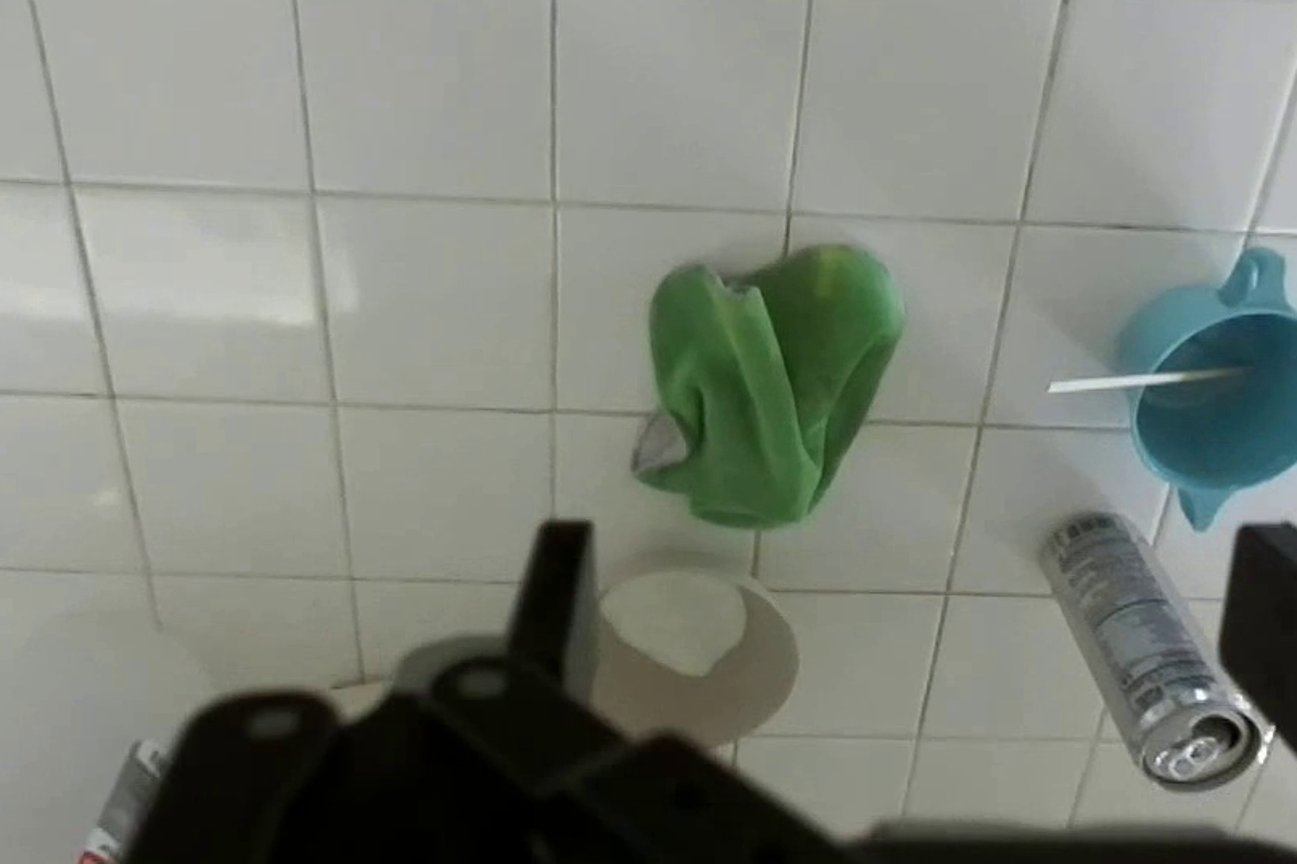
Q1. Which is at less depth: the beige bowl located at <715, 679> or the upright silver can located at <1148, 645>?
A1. The nearer one is the upright silver can.

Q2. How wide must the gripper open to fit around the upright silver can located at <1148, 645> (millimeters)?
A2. 52 mm wide.

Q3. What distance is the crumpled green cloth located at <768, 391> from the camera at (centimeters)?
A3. The depth is 56.7 cm.

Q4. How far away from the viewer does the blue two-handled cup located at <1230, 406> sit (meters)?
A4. About 0.596 m from the camera.

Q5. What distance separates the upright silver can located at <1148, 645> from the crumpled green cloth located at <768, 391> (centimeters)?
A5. Around 21.3 cm, point to point.

